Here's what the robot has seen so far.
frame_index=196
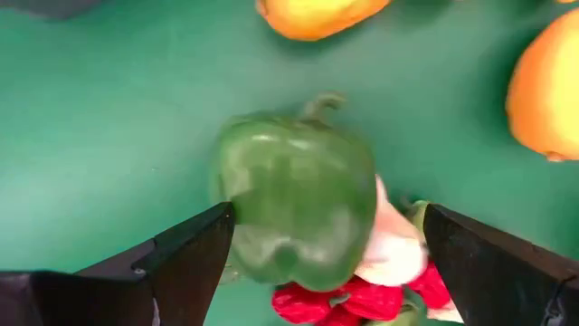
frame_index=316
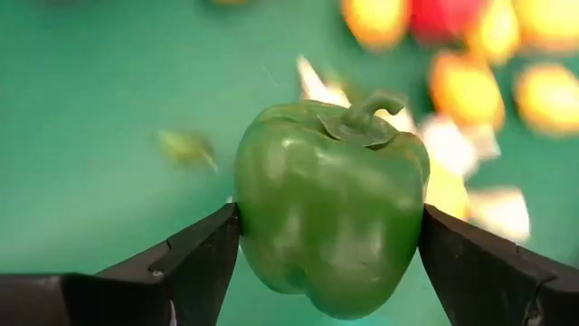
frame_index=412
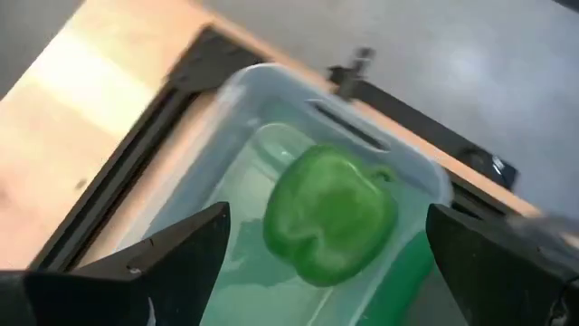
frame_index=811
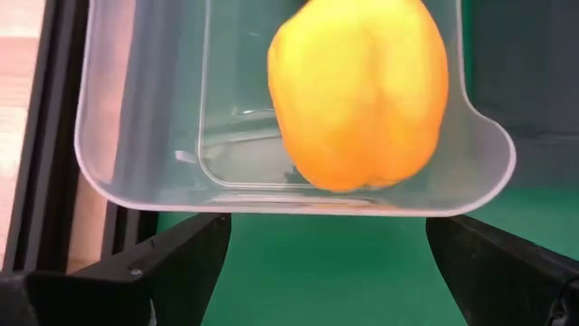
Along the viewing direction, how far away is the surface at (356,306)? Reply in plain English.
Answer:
Depth: 164 mm.
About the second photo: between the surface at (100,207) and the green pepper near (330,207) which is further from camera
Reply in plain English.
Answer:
The surface at (100,207) is further.
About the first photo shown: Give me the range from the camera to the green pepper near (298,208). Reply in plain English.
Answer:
Looks like 122 mm.
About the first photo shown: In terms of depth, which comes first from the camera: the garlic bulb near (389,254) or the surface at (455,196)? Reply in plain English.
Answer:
The garlic bulb near (389,254), it seems.
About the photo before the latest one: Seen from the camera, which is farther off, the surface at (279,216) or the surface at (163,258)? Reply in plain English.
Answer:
The surface at (279,216), it's more distant.
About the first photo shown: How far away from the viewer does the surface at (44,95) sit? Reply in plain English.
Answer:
167 mm or so.
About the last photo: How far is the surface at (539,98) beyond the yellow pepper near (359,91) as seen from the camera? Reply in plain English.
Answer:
Something like 81 mm.
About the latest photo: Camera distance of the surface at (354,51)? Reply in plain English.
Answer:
It's 92 mm away.
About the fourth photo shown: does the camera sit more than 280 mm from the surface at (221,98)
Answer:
No.
